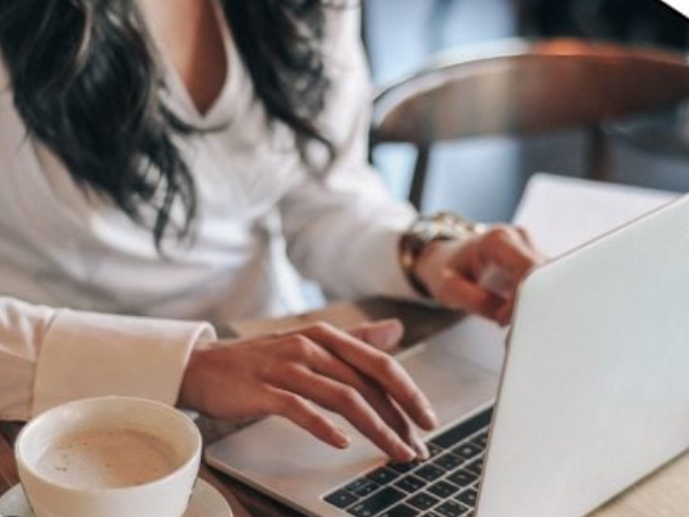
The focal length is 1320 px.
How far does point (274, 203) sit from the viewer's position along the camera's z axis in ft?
4.97

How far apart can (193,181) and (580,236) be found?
0.41 m

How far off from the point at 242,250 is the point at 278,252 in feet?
0.27

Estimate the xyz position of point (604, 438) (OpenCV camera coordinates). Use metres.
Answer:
(0.18, 0.13, 0.92)

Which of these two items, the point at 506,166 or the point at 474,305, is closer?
the point at 474,305

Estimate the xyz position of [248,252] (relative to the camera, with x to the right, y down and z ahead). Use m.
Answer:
(-0.11, -0.01, 1.53)

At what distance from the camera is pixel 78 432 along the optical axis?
884mm

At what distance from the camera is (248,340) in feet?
3.47

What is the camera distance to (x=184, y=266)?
146 centimetres

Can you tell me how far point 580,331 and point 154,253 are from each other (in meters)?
0.69

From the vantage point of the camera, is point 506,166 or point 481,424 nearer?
point 481,424

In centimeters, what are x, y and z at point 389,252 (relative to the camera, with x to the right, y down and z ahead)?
(5, -1, 137)

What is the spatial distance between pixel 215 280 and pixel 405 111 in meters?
0.43

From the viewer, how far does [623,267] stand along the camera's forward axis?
832 millimetres

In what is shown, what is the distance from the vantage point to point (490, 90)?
6.06 feet

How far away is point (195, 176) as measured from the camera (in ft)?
4.62

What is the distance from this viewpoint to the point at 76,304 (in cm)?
143

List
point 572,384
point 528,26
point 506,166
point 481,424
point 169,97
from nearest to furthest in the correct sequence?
point 572,384, point 481,424, point 169,97, point 506,166, point 528,26

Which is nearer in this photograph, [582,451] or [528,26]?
[582,451]

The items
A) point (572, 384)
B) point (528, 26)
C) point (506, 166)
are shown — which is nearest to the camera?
point (572, 384)

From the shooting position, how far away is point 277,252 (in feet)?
5.19

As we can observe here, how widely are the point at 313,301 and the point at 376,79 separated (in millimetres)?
1314

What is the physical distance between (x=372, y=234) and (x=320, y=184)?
130mm
